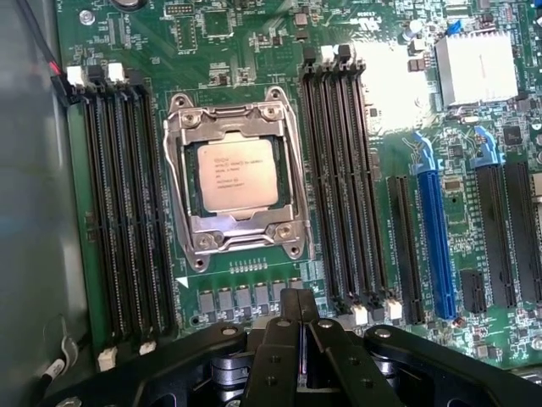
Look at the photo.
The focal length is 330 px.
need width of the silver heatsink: about 47 mm
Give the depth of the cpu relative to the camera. about 188 mm
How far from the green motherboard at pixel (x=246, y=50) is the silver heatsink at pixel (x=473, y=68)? about 141 mm
